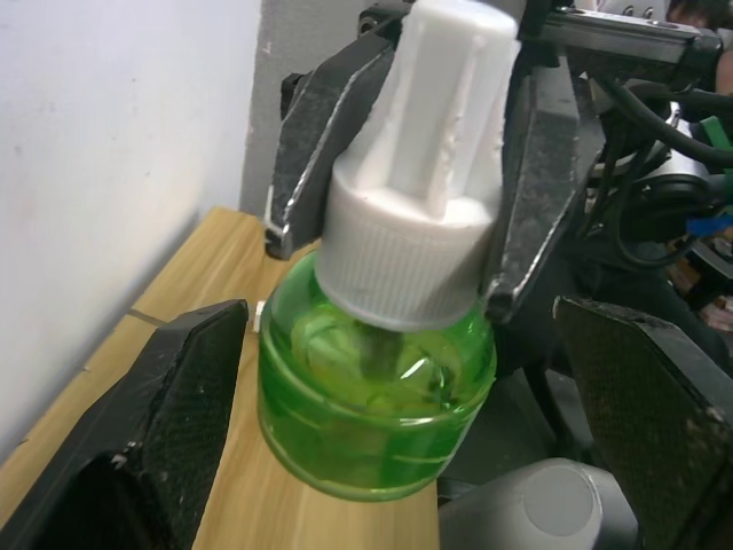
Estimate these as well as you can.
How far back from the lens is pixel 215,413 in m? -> 0.079
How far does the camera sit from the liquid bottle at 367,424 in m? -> 0.080
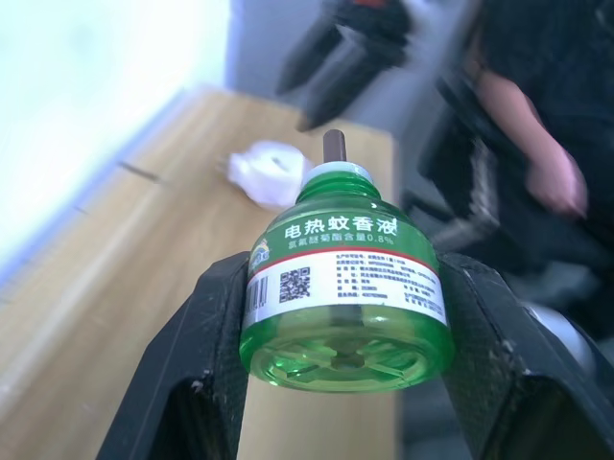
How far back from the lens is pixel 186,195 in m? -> 0.375
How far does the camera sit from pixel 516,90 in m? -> 0.847
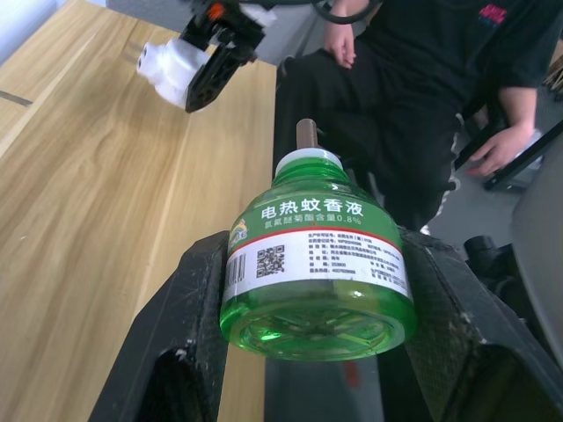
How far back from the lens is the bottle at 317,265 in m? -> 0.063
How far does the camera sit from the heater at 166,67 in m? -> 0.296
